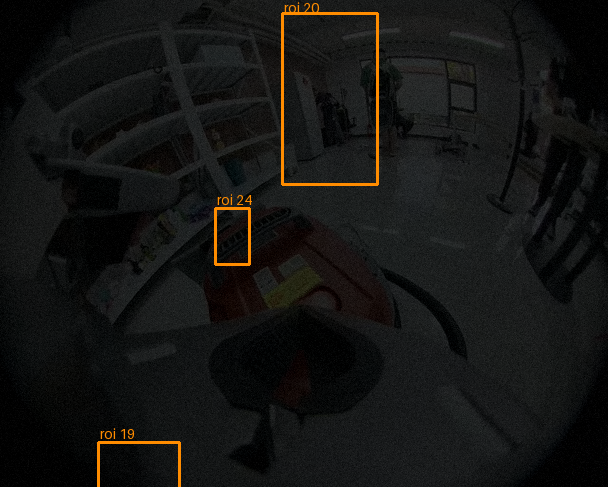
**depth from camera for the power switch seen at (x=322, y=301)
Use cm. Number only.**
13

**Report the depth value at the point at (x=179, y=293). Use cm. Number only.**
71

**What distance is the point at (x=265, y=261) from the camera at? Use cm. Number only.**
17

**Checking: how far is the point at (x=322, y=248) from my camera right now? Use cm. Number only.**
17

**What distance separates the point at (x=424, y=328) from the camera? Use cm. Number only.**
35

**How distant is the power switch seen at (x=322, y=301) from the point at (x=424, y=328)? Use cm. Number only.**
51

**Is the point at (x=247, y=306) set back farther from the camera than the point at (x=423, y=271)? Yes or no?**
No

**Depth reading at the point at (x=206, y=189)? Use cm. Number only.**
143

